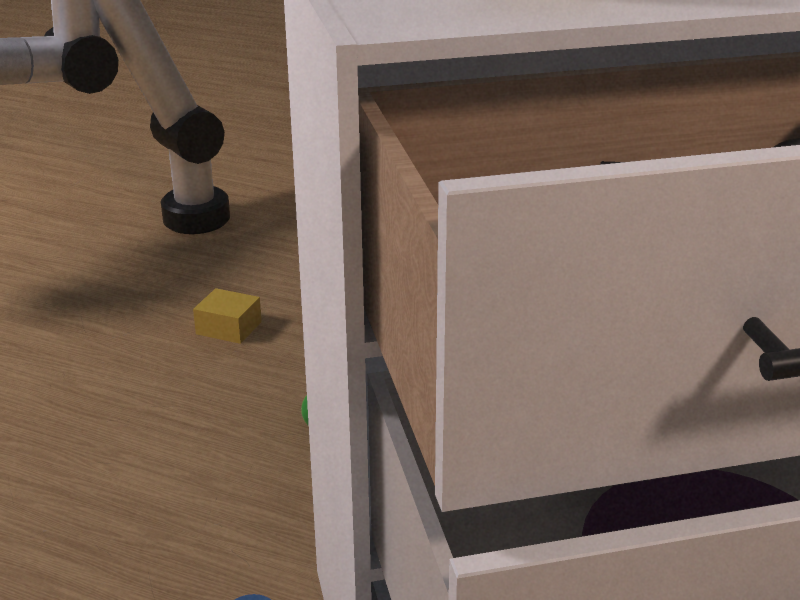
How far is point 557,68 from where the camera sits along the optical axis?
2.461 feet

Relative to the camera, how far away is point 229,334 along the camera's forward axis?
1227 mm

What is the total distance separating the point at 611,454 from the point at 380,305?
15.2cm

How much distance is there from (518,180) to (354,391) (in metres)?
0.231

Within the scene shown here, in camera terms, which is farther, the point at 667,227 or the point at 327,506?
the point at 327,506

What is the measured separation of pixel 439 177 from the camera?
2.013ft

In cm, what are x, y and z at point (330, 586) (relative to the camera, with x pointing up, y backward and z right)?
(-21.2, -83.0, -5.1)

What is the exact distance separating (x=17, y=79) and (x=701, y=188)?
3.361 ft

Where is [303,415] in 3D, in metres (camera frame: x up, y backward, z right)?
(-0.111, -1.073, -0.092)

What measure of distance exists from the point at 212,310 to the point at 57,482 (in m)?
0.277

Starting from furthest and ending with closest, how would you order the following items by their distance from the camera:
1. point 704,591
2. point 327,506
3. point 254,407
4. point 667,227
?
point 254,407 → point 327,506 → point 704,591 → point 667,227

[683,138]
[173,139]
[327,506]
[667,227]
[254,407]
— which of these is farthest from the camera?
[173,139]

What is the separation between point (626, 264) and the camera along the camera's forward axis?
0.436 metres

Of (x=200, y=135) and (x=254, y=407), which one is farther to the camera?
(x=200, y=135)

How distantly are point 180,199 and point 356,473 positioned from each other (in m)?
0.888

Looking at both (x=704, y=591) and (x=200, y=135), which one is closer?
(x=704, y=591)

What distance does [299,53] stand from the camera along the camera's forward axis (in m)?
0.645

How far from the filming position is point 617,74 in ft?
1.992

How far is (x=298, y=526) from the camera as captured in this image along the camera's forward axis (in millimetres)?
969

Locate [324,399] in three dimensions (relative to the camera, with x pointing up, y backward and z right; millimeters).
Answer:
(-64, -726, -49)

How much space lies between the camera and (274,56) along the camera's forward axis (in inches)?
82.98

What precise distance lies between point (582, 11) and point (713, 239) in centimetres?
17.6

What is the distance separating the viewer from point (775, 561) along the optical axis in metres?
0.503
